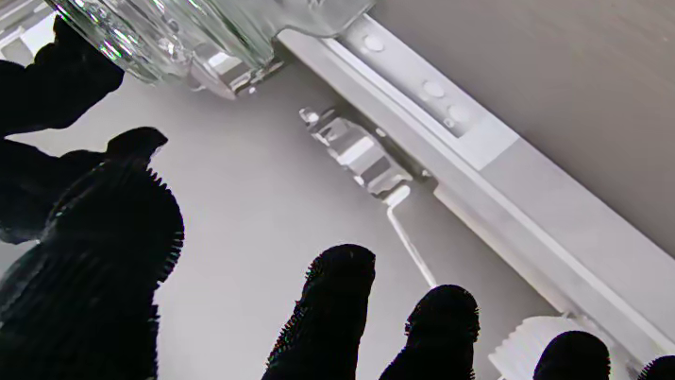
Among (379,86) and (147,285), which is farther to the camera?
(379,86)

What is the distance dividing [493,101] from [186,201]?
0.329 meters

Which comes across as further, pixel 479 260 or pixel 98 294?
pixel 479 260

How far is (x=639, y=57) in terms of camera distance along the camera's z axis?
9.90 inches

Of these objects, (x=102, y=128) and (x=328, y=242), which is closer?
(x=328, y=242)

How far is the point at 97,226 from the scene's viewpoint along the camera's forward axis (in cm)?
7.3

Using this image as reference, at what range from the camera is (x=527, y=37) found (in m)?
0.333

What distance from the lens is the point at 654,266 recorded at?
1.386 ft

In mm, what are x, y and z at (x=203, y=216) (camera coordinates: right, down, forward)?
(-135, 27, 542)

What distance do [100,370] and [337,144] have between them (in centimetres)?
48.3

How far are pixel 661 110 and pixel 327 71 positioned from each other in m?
0.372

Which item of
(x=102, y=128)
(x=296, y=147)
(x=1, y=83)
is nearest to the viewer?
(x=1, y=83)

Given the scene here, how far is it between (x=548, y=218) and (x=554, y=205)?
0.048 feet

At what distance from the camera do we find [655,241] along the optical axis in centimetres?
42.3

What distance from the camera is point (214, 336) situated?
1.596 ft

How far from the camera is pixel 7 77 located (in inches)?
9.87

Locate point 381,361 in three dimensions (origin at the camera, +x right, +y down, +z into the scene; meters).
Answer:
(0.039, 0.145, 0.443)

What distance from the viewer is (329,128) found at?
55.2 cm

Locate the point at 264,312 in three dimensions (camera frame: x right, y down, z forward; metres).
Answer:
(-0.065, 0.111, 0.485)

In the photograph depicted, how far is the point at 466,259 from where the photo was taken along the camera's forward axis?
46.4cm

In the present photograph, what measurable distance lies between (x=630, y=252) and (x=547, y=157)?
113mm

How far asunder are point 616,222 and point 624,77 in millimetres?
209

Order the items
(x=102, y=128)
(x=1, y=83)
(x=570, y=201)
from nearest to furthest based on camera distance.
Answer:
(x=1, y=83) < (x=570, y=201) < (x=102, y=128)
